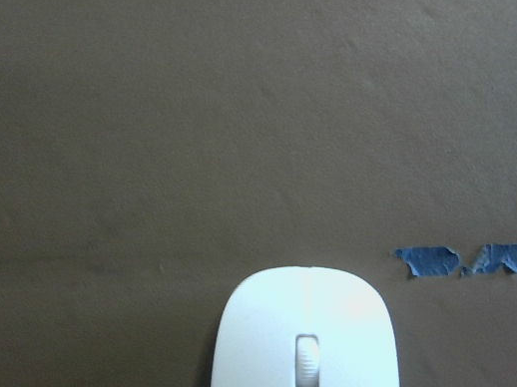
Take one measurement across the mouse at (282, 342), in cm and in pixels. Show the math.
True span ≈ 5.3 cm
Edges: (216, 342), (394, 342)
Apparent span = 394 − 216 = 178 px
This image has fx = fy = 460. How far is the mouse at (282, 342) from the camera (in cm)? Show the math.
Depth = focal length × true span ÷ apparent span = 460 × 5.3 ÷ 178 = 13.7 cm
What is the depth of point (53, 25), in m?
0.170
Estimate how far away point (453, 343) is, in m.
0.157
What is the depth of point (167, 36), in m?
0.169
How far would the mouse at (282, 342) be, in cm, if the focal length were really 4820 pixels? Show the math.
Depth = focal length × true span ÷ apparent span = 4820 × 5.3 ÷ 178 = 143.5 cm
